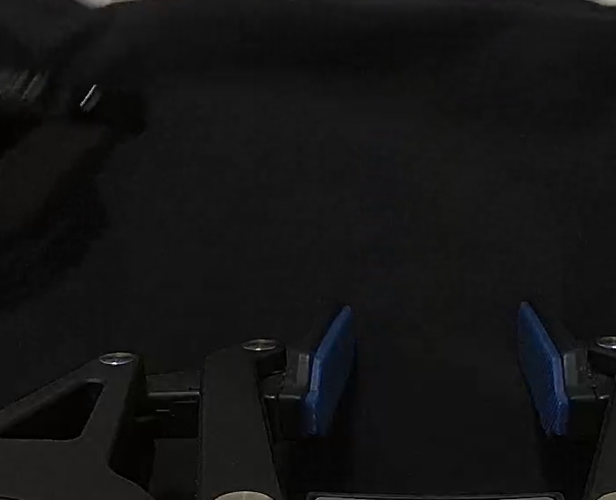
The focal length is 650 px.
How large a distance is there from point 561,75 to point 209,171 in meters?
0.103

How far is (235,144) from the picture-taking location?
0.184m

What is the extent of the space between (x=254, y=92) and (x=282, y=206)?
0.136ft

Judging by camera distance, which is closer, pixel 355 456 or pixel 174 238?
pixel 355 456

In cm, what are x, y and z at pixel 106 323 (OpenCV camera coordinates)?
(-5.3, 2.0, 16.5)

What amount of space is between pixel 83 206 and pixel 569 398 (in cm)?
14.6

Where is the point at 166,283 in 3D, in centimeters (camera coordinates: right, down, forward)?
(-3.7, 0.9, 16.8)

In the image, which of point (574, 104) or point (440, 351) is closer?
point (440, 351)

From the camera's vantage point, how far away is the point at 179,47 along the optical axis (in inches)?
7.80

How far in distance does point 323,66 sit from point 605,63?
0.274 ft

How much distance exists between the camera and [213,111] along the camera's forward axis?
0.627ft

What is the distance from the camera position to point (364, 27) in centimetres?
18.6

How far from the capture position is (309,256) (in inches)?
6.39

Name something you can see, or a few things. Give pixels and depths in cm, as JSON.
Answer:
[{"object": "pants", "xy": [419, 147], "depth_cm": 17.2}]

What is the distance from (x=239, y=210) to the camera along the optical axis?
0.174 metres

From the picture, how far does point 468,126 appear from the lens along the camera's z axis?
0.569 ft

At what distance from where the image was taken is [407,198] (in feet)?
0.540

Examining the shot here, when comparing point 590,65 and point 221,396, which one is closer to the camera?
point 221,396
